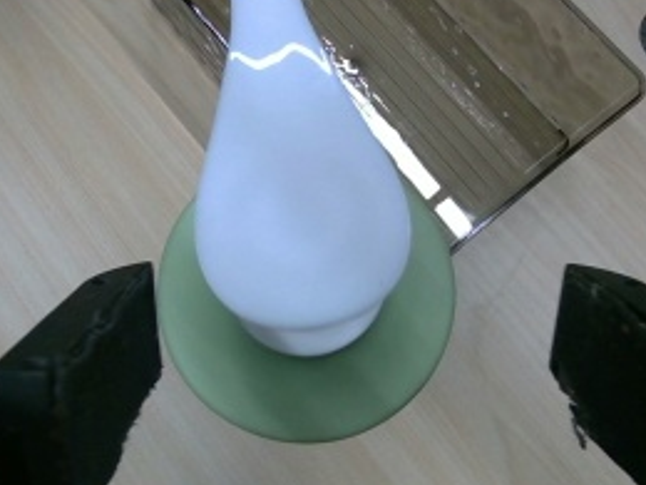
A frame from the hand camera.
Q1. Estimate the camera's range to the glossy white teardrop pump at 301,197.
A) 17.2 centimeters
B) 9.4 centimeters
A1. B

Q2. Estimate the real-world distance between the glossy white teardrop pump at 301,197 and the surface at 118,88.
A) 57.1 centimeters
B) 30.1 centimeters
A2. B

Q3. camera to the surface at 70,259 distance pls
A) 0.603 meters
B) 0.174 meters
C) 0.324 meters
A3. C

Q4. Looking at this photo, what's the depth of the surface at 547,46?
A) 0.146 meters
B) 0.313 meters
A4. B

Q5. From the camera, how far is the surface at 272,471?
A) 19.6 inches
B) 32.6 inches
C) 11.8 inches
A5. C

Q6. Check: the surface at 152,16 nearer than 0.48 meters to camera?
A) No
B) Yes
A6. B

